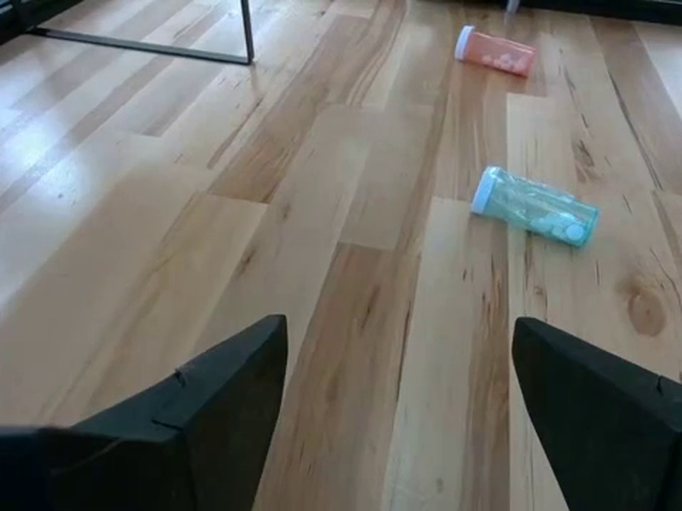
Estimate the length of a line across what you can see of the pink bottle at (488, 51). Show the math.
Real size ≈ 6.5 cm
Endpoints: (457, 40), (531, 66)
Size in the image = sqrt((531 - 457)^2 + (66 - 40)^2) = 78 px
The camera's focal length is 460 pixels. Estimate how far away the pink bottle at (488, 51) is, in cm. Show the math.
Depth = focal length * real size / size in the image = 460 * 6.5 / 78 = 38.3 cm
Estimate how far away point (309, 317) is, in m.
0.207
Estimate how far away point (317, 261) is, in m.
0.229
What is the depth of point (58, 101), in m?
0.316
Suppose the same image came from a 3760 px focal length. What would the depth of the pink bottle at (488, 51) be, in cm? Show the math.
Depth = focal length * real size / size in the image = 3760 * 6.5 / 78 = 313.3 cm
